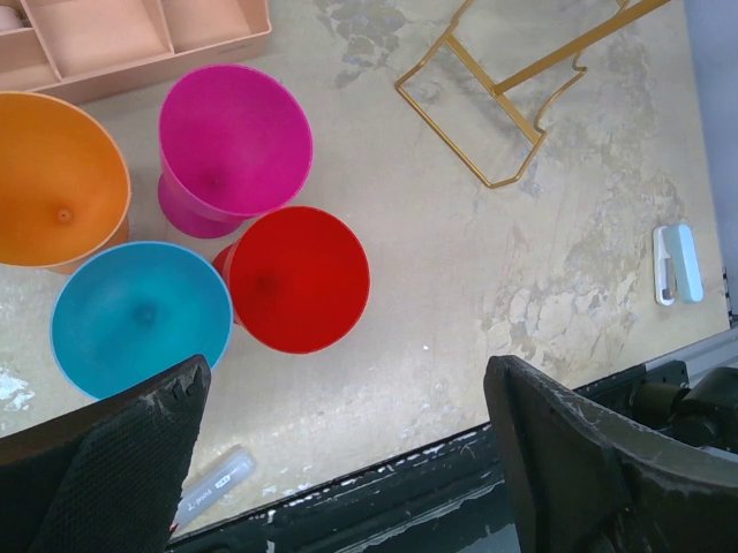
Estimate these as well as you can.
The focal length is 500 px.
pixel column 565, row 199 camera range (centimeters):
59.5
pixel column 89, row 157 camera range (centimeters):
28.5
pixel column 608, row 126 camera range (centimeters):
63.1
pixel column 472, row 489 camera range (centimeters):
51.5
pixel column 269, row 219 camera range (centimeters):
28.2
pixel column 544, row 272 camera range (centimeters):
57.6
